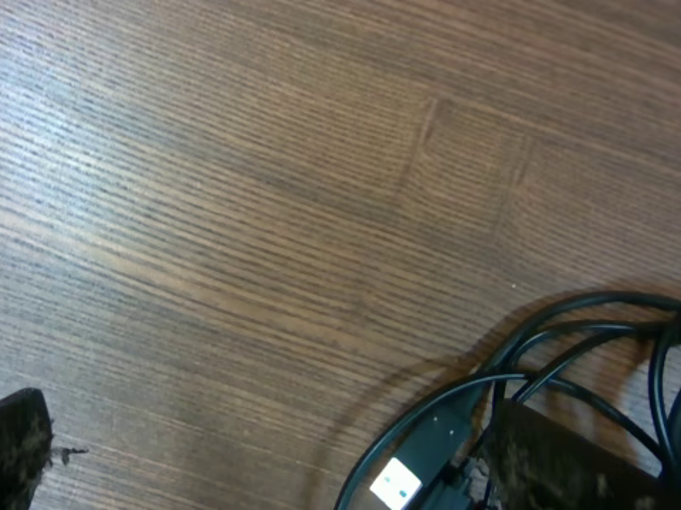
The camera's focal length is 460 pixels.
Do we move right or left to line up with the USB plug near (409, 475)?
right
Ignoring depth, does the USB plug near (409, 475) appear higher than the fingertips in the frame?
no
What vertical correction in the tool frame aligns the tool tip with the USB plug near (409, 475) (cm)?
5.8 down
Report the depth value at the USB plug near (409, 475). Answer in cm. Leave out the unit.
15.0
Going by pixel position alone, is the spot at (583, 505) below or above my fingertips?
below
